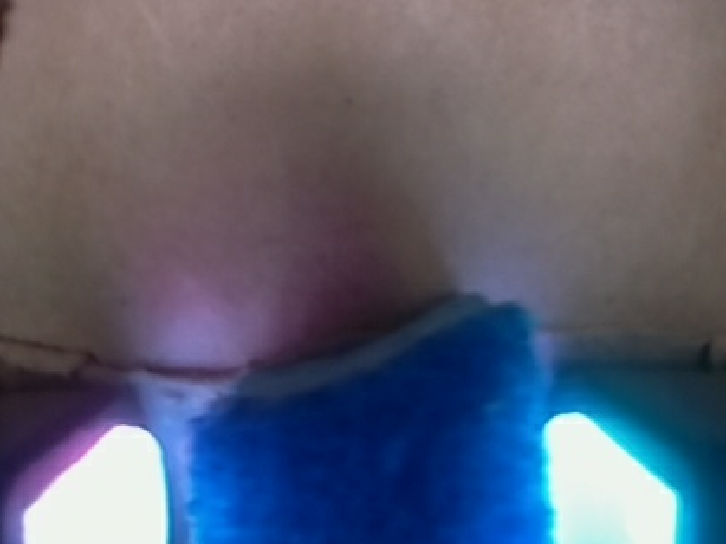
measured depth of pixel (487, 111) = 7.2 cm
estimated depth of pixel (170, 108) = 7.1 cm
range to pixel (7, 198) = 7.4 cm
